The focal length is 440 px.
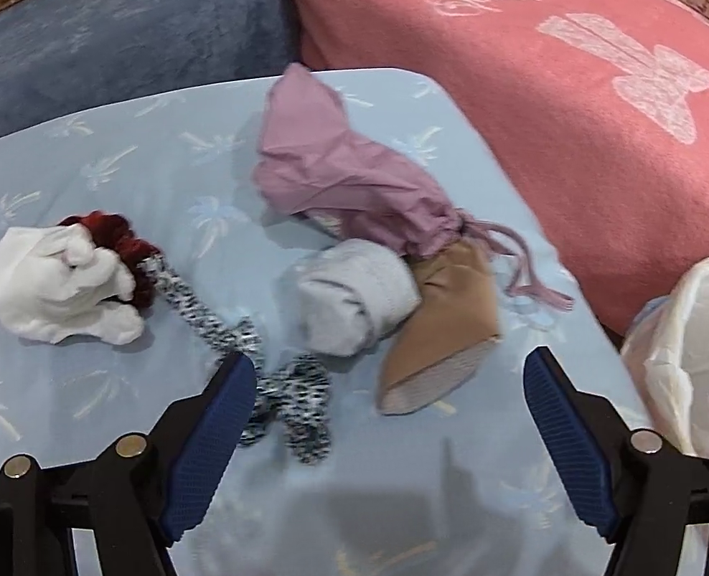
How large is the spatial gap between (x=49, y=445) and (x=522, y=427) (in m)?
0.264

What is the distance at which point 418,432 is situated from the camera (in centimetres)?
21.9

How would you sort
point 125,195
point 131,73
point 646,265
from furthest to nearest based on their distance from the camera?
point 131,73
point 646,265
point 125,195

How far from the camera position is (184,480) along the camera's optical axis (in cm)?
7.6

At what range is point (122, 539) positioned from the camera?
5.6 centimetres

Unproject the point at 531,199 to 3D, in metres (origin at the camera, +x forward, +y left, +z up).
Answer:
(0.442, -0.190, 0.093)

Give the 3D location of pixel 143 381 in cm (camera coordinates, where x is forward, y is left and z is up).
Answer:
(22.1, 11.6, -5.4)

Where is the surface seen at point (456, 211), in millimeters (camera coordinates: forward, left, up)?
(255, -60, 45)

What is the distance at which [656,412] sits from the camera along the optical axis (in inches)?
8.72

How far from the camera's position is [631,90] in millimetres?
342

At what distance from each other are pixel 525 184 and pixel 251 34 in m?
0.470

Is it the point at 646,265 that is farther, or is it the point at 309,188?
the point at 646,265

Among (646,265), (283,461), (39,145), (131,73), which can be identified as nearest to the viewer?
(283,461)

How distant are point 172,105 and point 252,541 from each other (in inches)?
13.46

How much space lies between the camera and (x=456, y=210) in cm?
26.7

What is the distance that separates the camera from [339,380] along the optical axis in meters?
0.233

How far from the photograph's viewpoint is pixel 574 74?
0.349 m

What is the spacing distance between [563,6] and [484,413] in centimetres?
54.1

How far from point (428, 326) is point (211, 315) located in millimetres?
116

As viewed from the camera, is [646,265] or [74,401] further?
[646,265]

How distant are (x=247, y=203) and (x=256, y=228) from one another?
23mm

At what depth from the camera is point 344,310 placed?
208mm
